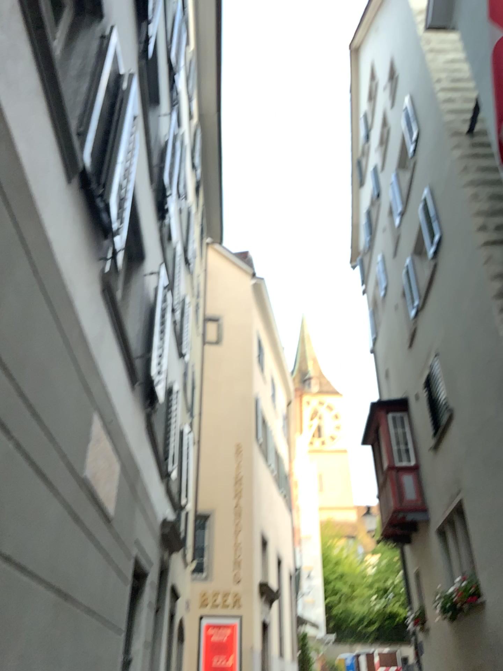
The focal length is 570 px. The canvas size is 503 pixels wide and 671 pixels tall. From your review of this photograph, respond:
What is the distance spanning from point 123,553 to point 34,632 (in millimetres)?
2019

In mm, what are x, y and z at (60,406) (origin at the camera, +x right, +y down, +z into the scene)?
(-965, 364, 2842)

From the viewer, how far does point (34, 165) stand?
240cm

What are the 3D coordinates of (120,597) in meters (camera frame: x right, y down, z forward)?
(-1.03, 2.05, 4.40)

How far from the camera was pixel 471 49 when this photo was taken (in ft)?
11.3

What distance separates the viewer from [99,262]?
3.67 m

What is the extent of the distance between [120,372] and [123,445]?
1.87ft

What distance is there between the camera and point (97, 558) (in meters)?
3.70

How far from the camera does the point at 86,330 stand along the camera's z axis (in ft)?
11.1

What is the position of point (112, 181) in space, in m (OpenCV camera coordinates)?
(-0.91, -1.00, 3.69)

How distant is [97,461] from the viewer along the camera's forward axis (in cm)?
371

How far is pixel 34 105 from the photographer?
238cm

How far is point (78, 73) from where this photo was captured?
10.7 feet

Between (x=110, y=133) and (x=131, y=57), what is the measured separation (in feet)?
4.49

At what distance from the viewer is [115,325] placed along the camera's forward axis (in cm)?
420
